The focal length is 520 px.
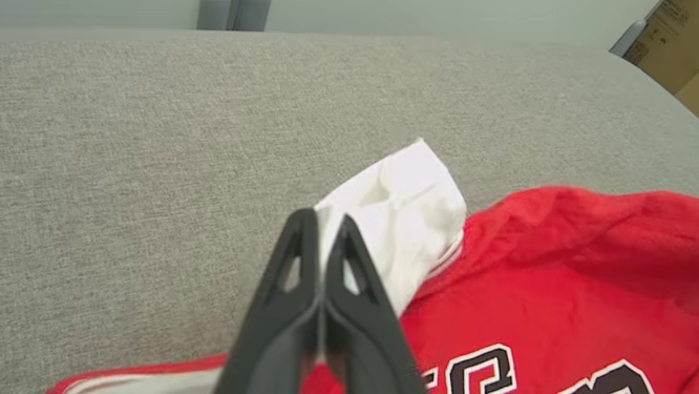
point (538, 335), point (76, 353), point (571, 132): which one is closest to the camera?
point (76, 353)

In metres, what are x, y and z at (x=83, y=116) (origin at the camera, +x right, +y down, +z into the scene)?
(-0.134, -0.041, 0.248)

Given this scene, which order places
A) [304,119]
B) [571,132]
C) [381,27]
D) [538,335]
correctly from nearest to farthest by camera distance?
[538,335]
[304,119]
[571,132]
[381,27]

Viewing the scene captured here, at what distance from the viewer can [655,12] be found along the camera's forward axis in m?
1.088

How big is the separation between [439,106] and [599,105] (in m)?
0.190

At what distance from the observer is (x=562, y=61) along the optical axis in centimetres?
52.3

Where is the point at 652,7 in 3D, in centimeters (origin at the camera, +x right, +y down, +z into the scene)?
(59.1, -37.1, 104.3)

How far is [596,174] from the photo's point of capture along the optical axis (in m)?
0.386

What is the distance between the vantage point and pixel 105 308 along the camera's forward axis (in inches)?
7.50

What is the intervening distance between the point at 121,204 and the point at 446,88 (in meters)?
0.259

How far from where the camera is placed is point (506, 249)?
27.7 cm

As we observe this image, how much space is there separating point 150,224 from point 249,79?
13.2cm

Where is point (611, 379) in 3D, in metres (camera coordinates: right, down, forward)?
(0.129, 0.090, 0.261)

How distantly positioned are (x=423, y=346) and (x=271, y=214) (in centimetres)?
9.4

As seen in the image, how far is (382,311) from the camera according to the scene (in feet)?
0.275

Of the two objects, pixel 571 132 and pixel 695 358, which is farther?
pixel 571 132

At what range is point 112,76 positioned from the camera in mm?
278

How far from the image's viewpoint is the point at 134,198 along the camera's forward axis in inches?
8.91

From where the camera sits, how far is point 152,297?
201mm

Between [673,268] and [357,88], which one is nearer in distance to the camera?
[673,268]

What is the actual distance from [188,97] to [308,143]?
0.241ft

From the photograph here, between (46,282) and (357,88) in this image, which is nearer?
(46,282)

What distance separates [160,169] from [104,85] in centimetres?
6.9
